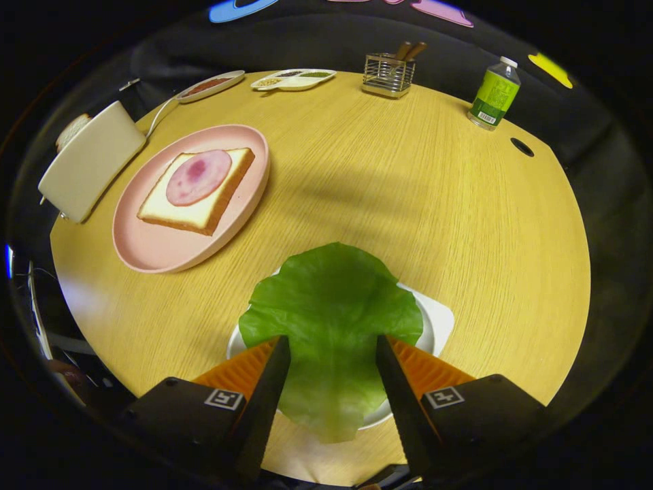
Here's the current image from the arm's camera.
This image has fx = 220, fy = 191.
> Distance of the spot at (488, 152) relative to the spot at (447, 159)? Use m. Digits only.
0.098
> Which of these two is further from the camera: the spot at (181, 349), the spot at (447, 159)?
spot at (447, 159)
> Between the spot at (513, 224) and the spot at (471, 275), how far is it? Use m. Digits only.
0.102
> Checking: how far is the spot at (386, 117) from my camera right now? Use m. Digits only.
0.269
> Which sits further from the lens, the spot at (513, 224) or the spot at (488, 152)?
spot at (488, 152)
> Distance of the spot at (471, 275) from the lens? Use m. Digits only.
0.166
